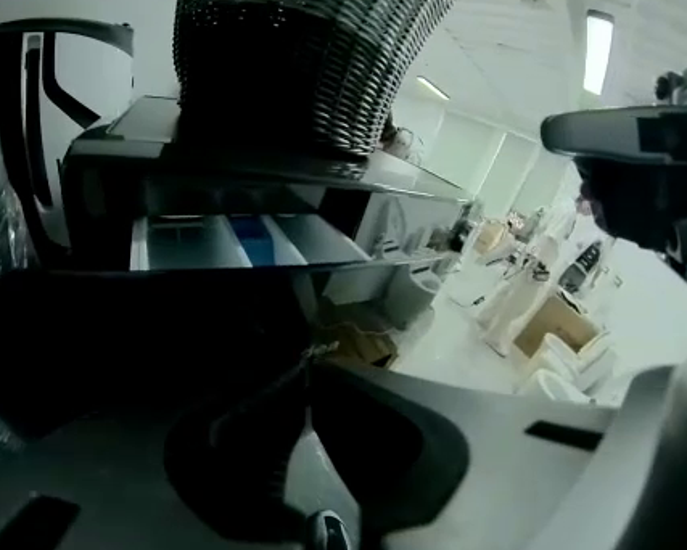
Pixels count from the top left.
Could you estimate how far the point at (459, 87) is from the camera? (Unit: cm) roughly 364.9 cm
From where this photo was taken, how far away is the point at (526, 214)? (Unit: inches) roughly 178.3 in
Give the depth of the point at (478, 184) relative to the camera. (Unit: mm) roughly 4979 mm
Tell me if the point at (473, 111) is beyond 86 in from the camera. yes
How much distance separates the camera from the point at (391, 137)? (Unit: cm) roughly 116.7 cm
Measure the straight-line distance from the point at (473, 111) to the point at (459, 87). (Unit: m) roughly 1.230 m
